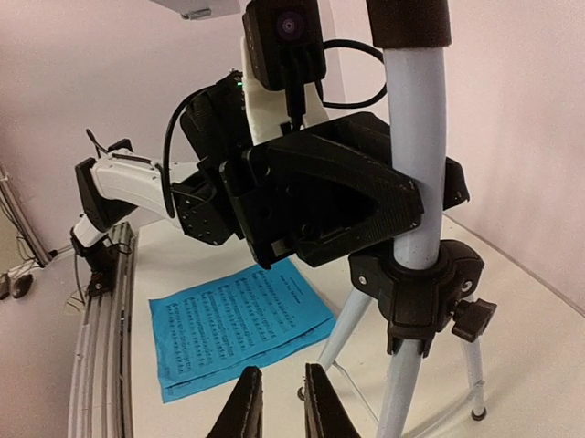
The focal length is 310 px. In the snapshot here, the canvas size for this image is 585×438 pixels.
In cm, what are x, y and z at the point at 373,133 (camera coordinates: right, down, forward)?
(4.0, -3.9, 13.6)

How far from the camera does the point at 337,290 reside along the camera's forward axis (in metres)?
0.535

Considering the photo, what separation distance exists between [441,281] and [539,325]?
1.455ft

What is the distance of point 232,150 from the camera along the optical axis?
227 millimetres

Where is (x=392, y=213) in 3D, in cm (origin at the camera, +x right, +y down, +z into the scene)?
(3.6, -0.2, 10.2)

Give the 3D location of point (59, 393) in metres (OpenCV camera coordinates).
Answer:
(-0.399, 0.307, 0.395)

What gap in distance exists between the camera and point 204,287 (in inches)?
23.62

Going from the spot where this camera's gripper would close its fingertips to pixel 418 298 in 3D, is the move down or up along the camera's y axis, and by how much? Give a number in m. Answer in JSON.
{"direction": "up", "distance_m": 0.023}

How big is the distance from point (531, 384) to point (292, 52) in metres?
0.473

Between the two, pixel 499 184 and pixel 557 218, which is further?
pixel 499 184

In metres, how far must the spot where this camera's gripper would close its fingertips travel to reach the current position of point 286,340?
0.391

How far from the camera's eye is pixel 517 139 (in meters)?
0.423

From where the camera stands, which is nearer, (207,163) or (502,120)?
(207,163)

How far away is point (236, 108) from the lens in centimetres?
22.1

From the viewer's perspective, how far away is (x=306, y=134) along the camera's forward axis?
140mm

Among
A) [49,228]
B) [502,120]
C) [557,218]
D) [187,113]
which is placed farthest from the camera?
[49,228]

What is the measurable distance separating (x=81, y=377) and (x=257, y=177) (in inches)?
20.69

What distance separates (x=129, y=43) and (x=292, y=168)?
0.778m

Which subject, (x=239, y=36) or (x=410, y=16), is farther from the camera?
(x=239, y=36)

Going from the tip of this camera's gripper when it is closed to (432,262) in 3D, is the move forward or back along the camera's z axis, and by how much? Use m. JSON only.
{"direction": "forward", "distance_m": 0.019}

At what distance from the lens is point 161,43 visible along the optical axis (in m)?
0.676

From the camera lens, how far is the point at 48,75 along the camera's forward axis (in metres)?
0.595

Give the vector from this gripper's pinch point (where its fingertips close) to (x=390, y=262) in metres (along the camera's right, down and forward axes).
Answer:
(0.043, -0.035, 0.028)

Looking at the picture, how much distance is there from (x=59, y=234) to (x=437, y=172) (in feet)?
3.371

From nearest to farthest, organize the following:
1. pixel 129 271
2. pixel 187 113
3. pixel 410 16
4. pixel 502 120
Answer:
pixel 410 16 < pixel 187 113 < pixel 502 120 < pixel 129 271

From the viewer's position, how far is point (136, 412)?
1.236ft

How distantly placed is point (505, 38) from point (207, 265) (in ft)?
2.364
